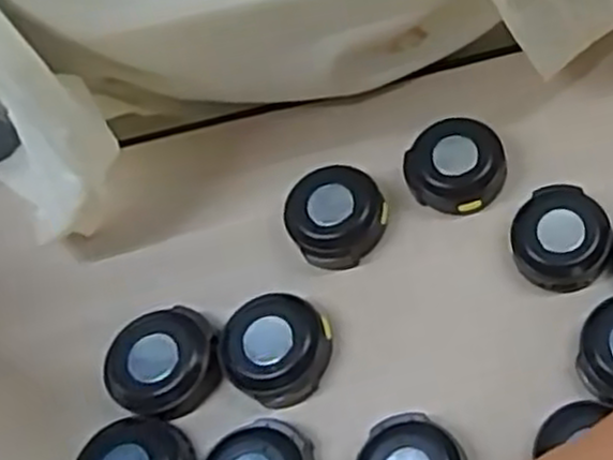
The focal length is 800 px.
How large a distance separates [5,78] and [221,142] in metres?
0.078

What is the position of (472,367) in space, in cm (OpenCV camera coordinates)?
(4.8, 4.0, 22.7)

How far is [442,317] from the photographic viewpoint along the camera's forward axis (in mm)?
236

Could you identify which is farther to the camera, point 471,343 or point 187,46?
point 187,46

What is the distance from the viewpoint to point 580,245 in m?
0.220

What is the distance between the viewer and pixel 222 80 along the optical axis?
29.2cm

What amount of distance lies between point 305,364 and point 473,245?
0.060 metres

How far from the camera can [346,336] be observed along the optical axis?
0.790 feet

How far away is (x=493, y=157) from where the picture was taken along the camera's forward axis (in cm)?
24.1

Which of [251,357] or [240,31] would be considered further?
[240,31]

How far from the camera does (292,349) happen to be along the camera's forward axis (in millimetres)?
233

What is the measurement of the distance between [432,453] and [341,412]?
0.111 feet

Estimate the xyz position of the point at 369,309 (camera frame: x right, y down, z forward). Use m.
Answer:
(0.020, 0.024, 0.243)

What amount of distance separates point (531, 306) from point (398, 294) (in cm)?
4.1

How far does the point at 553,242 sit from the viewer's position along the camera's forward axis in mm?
221

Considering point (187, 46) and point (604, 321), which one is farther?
point (187, 46)

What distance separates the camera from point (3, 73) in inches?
8.36

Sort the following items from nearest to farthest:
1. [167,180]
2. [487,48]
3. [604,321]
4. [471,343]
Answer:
[604,321]
[471,343]
[487,48]
[167,180]

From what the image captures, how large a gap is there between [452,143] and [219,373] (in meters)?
0.095

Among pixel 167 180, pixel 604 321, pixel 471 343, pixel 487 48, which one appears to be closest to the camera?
pixel 604 321

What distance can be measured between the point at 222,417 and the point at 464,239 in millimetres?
85

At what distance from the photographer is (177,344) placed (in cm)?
24.3

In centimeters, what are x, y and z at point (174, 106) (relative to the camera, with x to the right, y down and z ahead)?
(-4.2, -4.2, 30.1)
